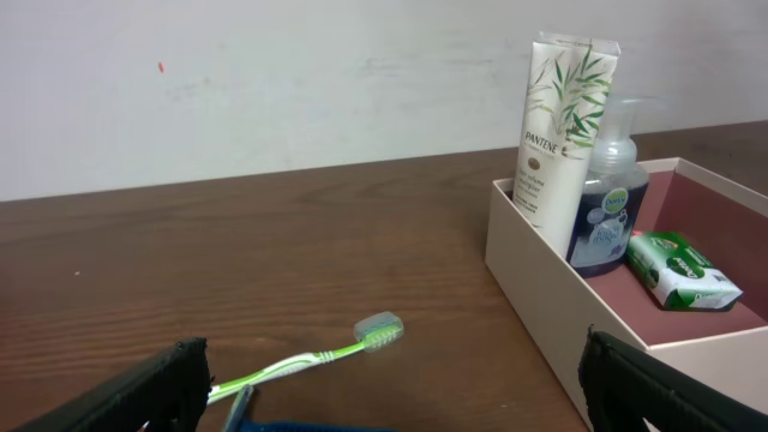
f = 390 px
what's the side-to-side gap from the fingers to the box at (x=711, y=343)
Reply in plain English.

Centering the tool tip on the box calls for a sideways translation of 16.0 centimetres right.

Given the gripper's current pointing direction, how far ahead of the fingertips is the green toothbrush? Reply in plain English.

The approach depth from the fingertips to the green toothbrush is about 17.4 centimetres.

Find the depth of the box. Reply in plain English.

The box appears at a camera distance of 18.9 centimetres.

